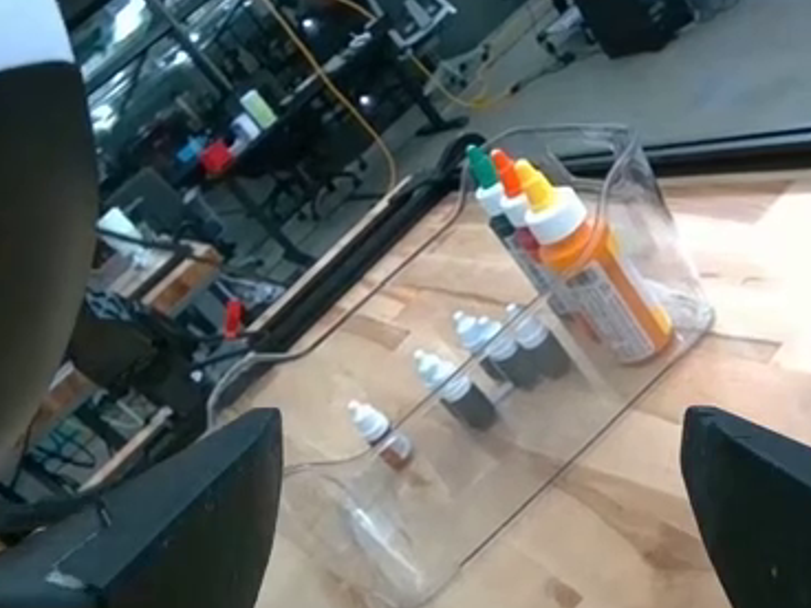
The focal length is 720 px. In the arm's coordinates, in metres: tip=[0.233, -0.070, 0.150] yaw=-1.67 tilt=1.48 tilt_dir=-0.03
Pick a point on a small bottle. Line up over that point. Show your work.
Small bottle: at (362, 413)
Going straight down, the gripper lands: below the picture
Offset right in the picture ~ -0.155 m
Offset up in the picture ~ 0.278 m
Picture right, in the arm's axes = (cos(yaw), sin(yaw)) = (cos(-1.67), sin(-1.67)) = (-0.099, -0.995)
Picture up, in the arm's axes = (-sin(yaw), cos(yaw)) = (0.995, -0.099)
Move = offset right * picture right + offset up * picture up = -0.155 * (-0.099, -0.995) + 0.278 * (0.995, -0.099) = (0.292, 0.127) m
Target = tip + move = (0.233, -0.070) + (0.292, 0.127) = (0.525, 0.057) m
Length of the move = sqrt(0.292**2 + 0.127**2) = 0.318 m
Lined up before the move (within 0.02 m)? 0.318 >= 0.02, so no
